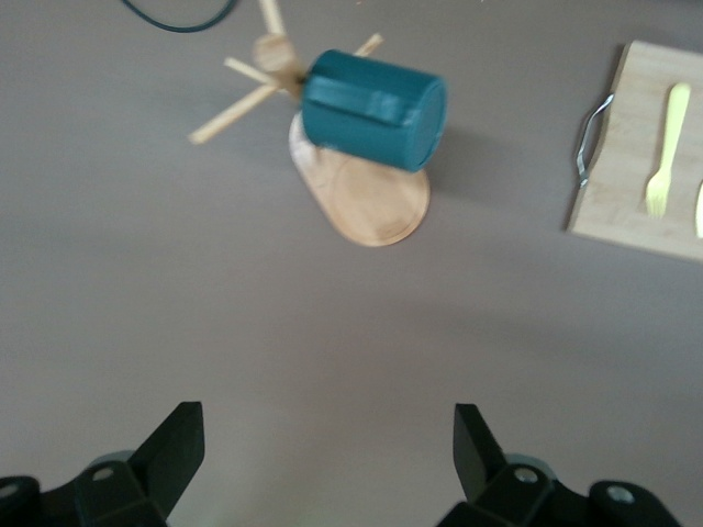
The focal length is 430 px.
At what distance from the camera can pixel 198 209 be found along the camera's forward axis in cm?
59.0

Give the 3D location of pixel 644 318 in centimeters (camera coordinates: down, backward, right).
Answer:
(7.1, -58.6, 40.2)

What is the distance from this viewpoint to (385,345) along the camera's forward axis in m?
0.612

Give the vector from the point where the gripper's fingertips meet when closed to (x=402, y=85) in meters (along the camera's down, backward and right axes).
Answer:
(-0.193, -0.139, 0.044)

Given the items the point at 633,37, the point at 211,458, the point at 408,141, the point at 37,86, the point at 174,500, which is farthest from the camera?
the point at 211,458

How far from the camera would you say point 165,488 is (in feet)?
0.405

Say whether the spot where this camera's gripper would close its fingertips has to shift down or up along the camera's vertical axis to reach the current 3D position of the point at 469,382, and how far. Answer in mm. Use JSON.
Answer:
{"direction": "down", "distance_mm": 104}

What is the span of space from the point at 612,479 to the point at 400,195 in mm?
530

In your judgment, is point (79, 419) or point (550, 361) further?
point (79, 419)

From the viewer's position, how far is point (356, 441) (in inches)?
25.29

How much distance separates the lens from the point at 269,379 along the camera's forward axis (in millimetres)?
631

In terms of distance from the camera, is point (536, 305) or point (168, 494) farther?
point (536, 305)

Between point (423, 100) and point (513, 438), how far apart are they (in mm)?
529

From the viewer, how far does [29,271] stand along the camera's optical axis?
0.619 metres

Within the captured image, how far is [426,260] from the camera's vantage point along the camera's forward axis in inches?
23.12

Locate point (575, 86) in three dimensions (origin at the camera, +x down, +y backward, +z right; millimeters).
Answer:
(-232, -537, 280)

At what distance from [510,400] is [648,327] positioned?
0.215 meters

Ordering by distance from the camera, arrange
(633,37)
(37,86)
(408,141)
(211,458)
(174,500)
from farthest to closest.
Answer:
1. (211,458)
2. (37,86)
3. (633,37)
4. (408,141)
5. (174,500)

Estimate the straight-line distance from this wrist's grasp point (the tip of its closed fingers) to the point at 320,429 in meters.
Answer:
0.512

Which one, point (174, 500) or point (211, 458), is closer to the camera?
point (174, 500)

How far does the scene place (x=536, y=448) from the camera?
630 millimetres

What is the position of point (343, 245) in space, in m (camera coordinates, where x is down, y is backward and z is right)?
(-0.032, -0.589, -0.016)

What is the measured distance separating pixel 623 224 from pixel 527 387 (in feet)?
0.844

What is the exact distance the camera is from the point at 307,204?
1.908 ft

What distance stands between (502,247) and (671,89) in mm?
272

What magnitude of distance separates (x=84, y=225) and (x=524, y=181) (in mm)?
615

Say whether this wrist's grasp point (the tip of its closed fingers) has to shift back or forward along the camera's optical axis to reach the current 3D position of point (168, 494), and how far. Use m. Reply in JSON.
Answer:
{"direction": "back", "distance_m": 0.038}
